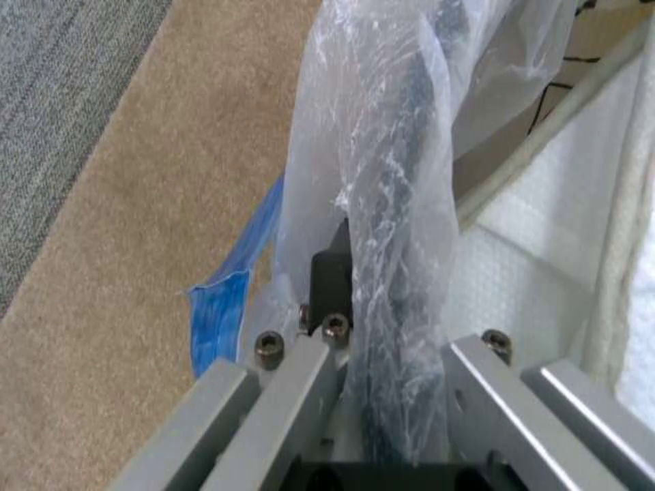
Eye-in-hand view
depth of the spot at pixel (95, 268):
14.6 inches.
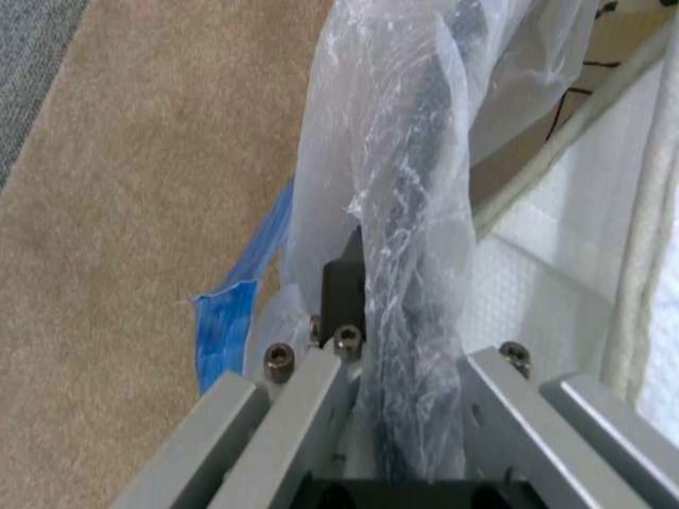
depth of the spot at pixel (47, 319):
14.4 inches.
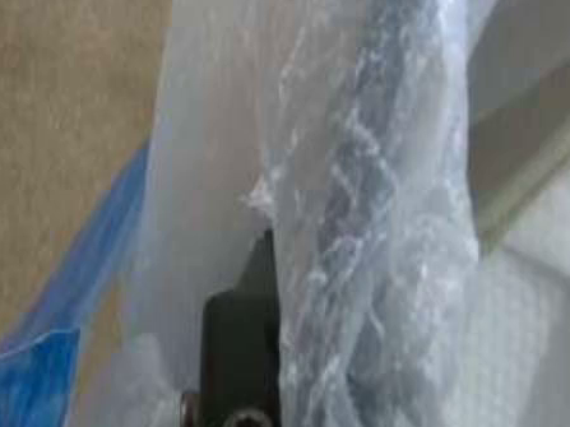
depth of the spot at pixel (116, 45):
19.5 inches.
